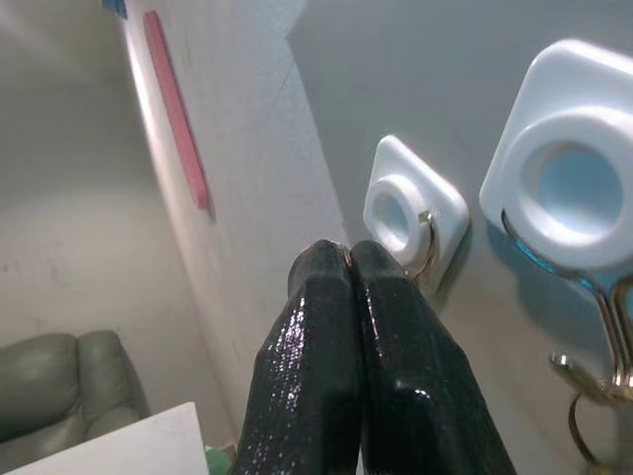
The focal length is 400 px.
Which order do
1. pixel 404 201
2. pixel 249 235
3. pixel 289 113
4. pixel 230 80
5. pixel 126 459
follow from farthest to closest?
1. pixel 126 459
2. pixel 249 235
3. pixel 230 80
4. pixel 289 113
5. pixel 404 201

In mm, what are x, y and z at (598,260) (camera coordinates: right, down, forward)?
(48, 5, 68)

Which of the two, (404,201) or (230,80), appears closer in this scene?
(404,201)

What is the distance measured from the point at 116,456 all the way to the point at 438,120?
1009 millimetres

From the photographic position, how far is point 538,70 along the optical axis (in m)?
0.076

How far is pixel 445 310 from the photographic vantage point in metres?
0.126

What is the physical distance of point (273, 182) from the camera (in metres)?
0.275

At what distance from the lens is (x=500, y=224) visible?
9.0 cm

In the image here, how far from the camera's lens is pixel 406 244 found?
12.3 cm

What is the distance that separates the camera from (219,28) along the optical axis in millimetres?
300

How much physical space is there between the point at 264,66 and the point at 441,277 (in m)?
0.171

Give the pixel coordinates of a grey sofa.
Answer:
(59,387)

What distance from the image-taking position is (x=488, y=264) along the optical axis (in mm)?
105

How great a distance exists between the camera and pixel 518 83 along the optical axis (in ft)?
0.275

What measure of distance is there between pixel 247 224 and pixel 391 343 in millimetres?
327

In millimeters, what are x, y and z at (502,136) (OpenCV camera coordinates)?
(40, -21, 86)

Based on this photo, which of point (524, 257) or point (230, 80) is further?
point (230, 80)

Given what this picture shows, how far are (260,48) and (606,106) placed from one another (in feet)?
0.655
